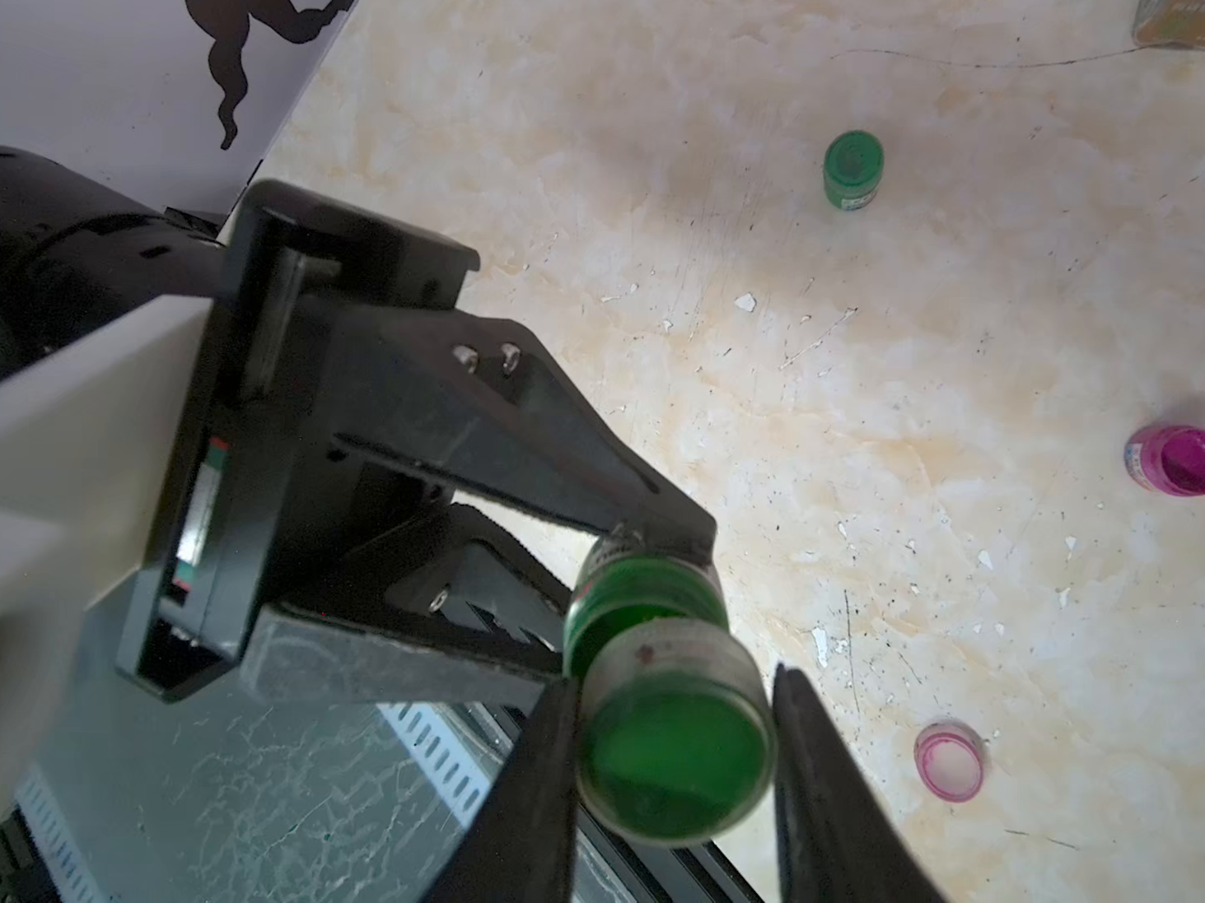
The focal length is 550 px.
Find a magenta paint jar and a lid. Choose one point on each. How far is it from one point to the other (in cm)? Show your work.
Magenta paint jar: at (1179, 458), depth ~ 27.4 cm
Lid: at (679, 729), depth ~ 8.5 cm
Difference across the image ~ 25.2 cm
Depth difference = 27.4 - 8.5 = 18.9 cm
Total distance = sqrt(difference across the image**2 + depth difference**2) = sqrt(25.2**2 + 18.9**2) = 31.5 cm
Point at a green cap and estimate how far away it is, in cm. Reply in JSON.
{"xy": [855, 156], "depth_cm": 32.0}
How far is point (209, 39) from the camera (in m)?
0.485
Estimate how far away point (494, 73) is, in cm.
44.2
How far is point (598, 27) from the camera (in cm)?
41.8
